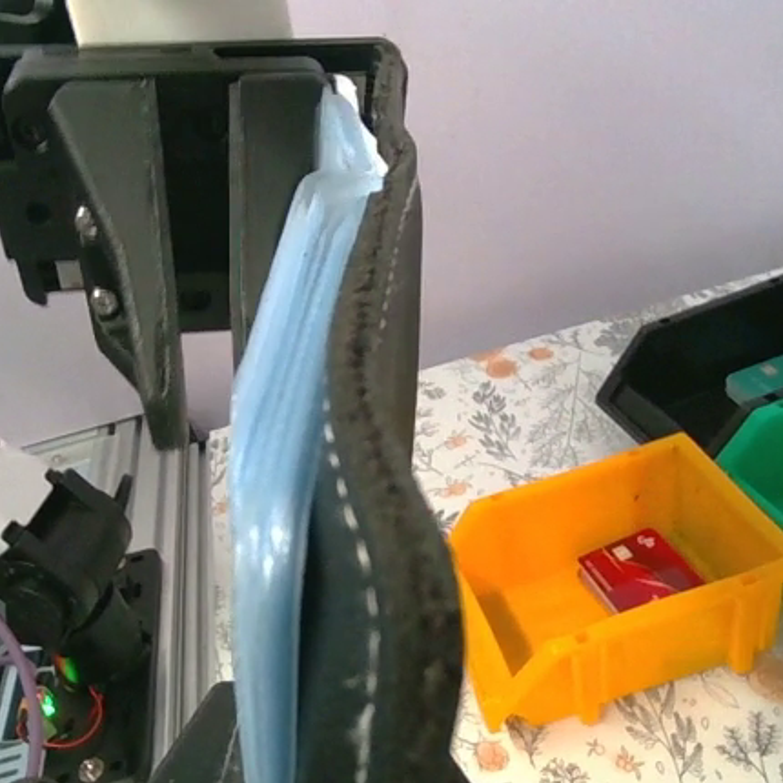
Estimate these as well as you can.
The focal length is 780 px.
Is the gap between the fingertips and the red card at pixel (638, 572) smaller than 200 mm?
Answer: no
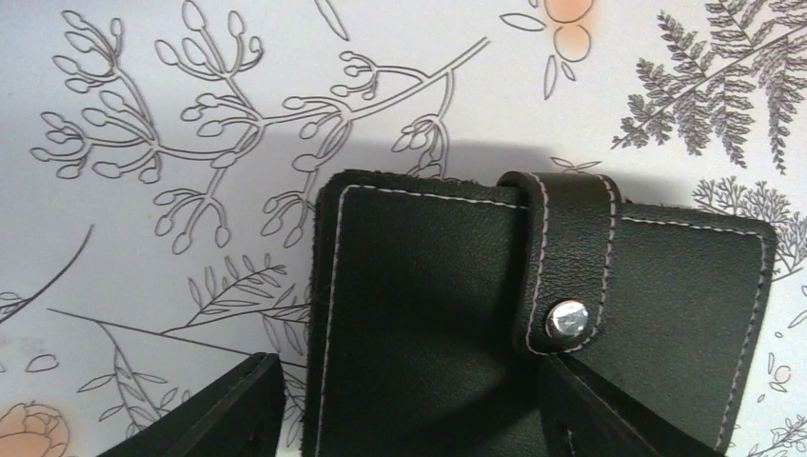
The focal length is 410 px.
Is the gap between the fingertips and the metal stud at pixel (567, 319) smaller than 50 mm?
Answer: yes
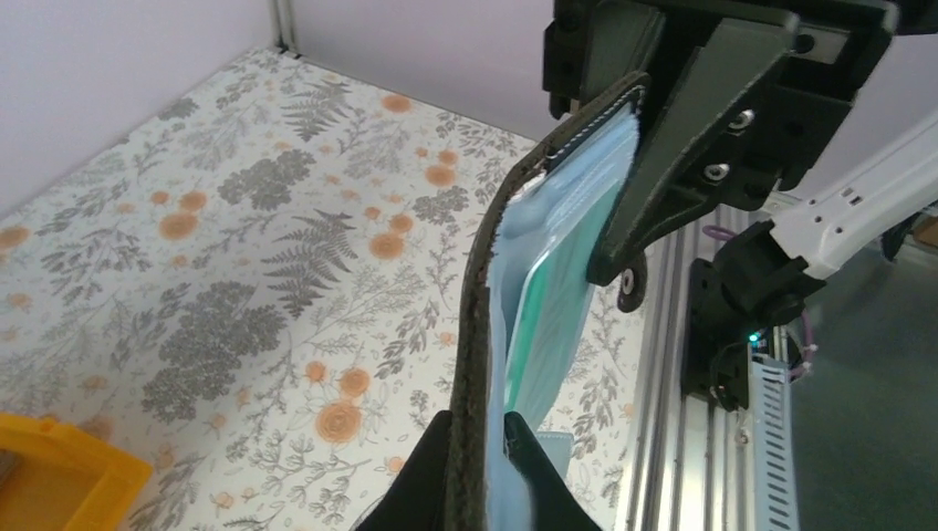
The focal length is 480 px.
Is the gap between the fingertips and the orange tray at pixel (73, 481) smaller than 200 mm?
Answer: no
